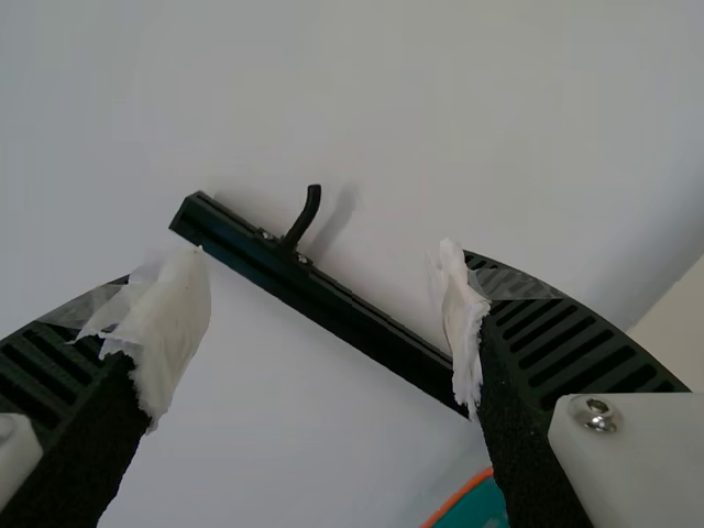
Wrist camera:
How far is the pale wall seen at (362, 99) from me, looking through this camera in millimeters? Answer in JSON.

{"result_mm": 454}

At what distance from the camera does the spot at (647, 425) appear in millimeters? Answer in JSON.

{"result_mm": 64}

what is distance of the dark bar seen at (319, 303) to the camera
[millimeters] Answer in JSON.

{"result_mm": 468}

